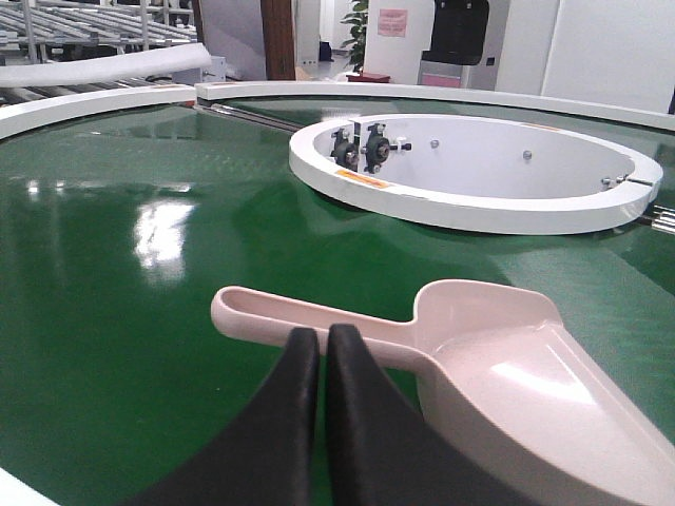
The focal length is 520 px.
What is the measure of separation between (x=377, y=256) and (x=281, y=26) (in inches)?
62.31

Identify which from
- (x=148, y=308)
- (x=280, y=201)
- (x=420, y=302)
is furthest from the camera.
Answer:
(x=280, y=201)

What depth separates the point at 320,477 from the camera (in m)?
0.29

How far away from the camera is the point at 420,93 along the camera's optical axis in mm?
1715

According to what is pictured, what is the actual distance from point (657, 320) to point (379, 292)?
0.25m

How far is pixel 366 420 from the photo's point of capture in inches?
3.19

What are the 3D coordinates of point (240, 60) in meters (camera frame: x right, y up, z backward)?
(-0.322, 0.671, -2.075)

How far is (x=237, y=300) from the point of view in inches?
11.34

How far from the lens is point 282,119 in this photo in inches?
48.30

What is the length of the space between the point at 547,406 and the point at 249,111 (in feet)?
3.60

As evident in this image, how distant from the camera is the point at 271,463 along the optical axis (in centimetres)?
6.8

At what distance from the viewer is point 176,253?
1.770 feet

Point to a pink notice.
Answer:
[391, 21]

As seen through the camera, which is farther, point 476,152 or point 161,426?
point 476,152

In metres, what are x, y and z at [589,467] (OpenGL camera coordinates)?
(0.155, -0.139, -0.306)

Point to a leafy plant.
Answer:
(355, 23)

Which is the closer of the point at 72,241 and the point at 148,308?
the point at 148,308

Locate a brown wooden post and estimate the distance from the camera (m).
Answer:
(278, 40), 1.942 m

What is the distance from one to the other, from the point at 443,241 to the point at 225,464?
1.833 ft

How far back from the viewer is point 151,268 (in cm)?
50.9
